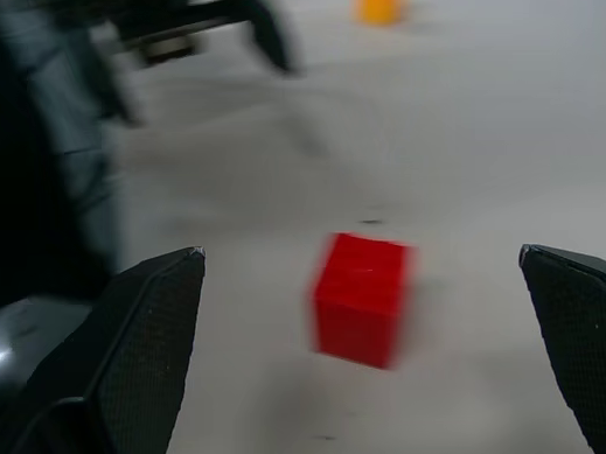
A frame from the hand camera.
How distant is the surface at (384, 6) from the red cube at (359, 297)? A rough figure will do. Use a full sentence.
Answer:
The red cube at (359, 297) and the surface at (384, 6) sit about 31 centimetres from each other.
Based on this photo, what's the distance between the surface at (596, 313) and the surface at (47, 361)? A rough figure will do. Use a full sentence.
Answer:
A straight line from the surface at (596, 313) to the surface at (47, 361) would be 8 centimetres long.
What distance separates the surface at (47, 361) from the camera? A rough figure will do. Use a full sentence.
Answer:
The distance between the camera and the surface at (47, 361) comes out to 6 centimetres.
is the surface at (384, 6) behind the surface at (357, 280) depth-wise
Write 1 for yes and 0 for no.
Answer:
1
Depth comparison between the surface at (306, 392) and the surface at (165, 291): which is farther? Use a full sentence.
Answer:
Between the surface at (306, 392) and the surface at (165, 291), the greater distance from the camera belongs to the surface at (306, 392).
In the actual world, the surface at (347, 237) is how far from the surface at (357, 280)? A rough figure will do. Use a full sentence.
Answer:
distance from the surface at (347, 237) to the surface at (357, 280) is roughly 2 centimetres
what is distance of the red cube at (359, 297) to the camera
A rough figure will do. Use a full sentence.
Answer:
In this image, the depth of the red cube at (359, 297) is roughly 15 centimetres.
